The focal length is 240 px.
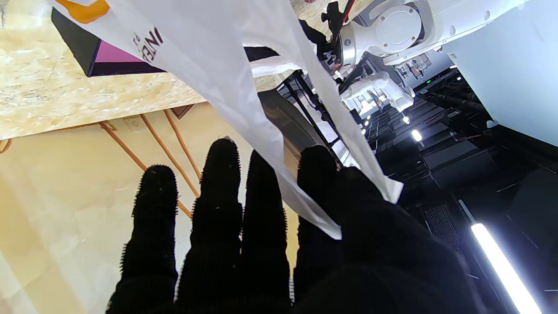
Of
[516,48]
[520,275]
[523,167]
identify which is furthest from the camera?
[523,167]

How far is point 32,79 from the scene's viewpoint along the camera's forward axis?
292mm

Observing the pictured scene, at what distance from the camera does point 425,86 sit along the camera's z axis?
350.4cm

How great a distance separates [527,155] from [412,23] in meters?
2.789

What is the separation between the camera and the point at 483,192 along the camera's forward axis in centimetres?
225.4

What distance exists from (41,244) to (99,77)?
25.2 cm

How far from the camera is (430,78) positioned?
342.3cm

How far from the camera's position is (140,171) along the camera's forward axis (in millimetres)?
499

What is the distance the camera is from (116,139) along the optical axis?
0.499 metres

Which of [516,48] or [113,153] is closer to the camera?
[113,153]

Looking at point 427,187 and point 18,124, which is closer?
point 18,124

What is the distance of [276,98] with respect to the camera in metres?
1.030

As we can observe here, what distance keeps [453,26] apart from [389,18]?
0.100 metres

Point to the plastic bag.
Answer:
(209, 61)

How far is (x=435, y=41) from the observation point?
407 millimetres

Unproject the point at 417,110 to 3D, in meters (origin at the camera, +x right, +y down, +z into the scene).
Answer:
(2.194, -0.663, 3.475)

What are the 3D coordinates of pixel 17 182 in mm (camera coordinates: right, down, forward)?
(-365, 39, 340)

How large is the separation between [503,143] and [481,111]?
1.923ft
